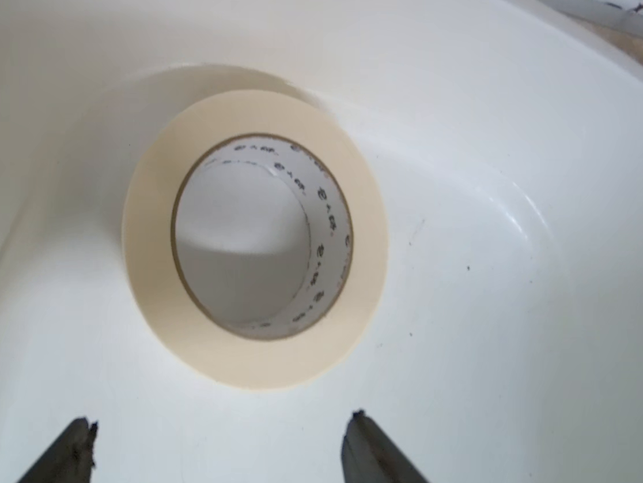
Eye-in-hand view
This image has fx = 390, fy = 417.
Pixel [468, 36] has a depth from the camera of 17 cm.
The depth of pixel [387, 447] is 9 cm.
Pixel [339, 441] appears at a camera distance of 21 cm.
